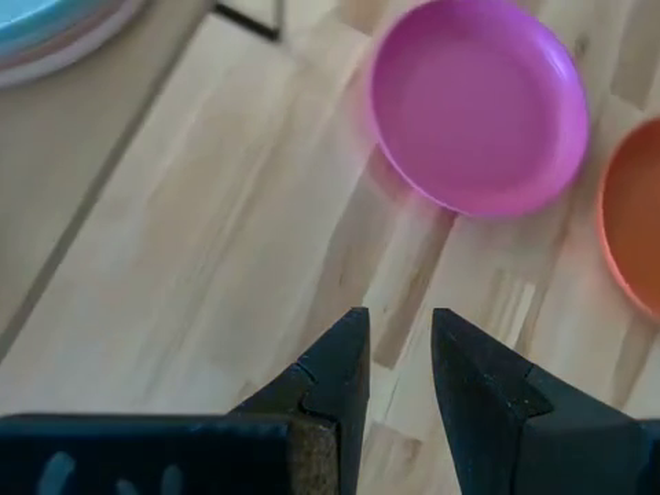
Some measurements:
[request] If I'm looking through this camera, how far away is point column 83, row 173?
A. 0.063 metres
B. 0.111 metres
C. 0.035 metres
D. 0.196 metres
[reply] D
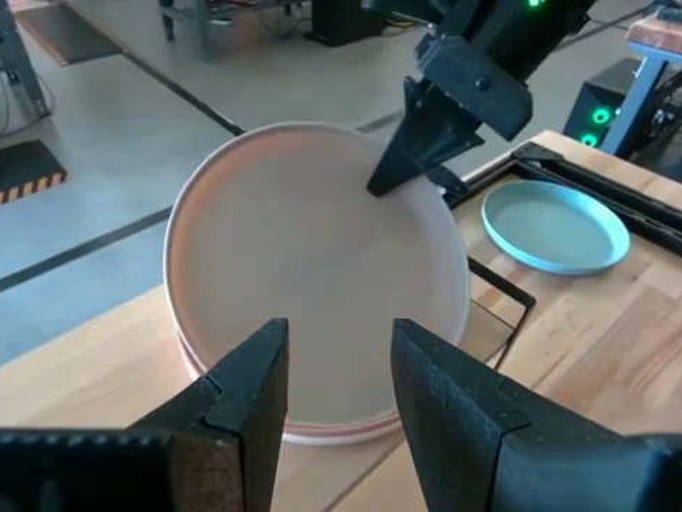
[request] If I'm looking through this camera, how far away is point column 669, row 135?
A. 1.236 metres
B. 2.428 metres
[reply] B
